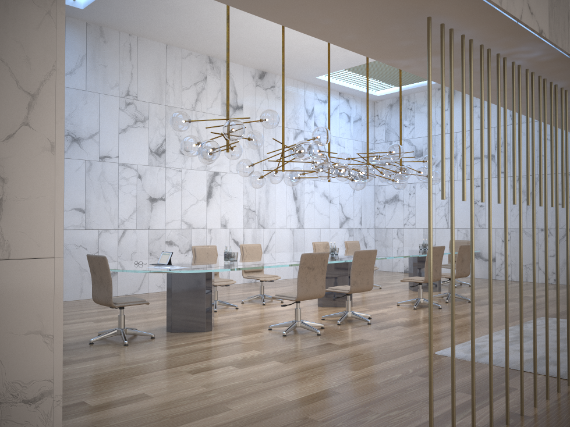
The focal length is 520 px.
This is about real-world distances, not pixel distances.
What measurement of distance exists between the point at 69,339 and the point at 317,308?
12.3ft

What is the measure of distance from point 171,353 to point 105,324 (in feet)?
6.65

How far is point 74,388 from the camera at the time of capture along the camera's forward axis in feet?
13.7

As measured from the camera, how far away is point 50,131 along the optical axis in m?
1.15

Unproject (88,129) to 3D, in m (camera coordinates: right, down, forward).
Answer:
(-3.55, -1.52, 9.35)

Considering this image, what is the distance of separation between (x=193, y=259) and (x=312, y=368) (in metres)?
3.27

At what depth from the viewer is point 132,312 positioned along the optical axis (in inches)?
309

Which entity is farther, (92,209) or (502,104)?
(92,209)

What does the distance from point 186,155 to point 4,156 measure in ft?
18.6

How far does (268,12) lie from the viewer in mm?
2858

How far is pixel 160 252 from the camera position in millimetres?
10318

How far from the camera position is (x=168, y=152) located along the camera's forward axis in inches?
413

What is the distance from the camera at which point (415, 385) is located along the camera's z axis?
13.9ft

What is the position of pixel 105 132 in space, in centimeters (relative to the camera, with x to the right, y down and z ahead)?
(-332, -149, 957)

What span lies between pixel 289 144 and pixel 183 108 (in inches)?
121

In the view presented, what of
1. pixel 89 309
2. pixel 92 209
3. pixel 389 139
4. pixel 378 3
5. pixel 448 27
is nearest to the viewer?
pixel 378 3

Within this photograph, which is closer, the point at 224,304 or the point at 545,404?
the point at 545,404

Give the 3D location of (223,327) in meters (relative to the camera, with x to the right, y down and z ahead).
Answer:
(-0.80, 1.48, 6.71)

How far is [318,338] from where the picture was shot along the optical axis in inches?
238

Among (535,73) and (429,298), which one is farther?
(535,73)

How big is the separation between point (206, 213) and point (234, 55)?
11.4ft

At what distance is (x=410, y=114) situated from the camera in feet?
47.3

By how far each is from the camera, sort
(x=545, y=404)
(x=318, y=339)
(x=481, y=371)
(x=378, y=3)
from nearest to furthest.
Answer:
(x=378, y=3) < (x=545, y=404) < (x=481, y=371) < (x=318, y=339)
